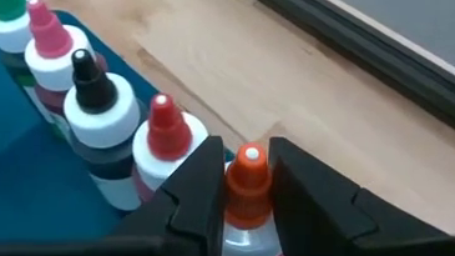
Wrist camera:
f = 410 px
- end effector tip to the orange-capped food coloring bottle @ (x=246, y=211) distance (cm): 1.7
